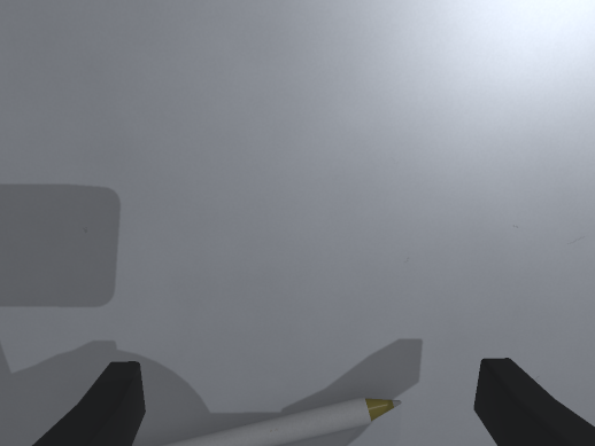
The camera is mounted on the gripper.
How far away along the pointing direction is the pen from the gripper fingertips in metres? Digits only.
0.02
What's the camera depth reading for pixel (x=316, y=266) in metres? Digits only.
0.16
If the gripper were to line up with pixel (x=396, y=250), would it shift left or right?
right
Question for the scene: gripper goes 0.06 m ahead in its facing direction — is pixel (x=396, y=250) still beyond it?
No.
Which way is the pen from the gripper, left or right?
left
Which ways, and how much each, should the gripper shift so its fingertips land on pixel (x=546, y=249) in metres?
right: 0.08, up: 0.03, forward: 0.03
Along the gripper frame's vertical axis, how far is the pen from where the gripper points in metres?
down: 0.04
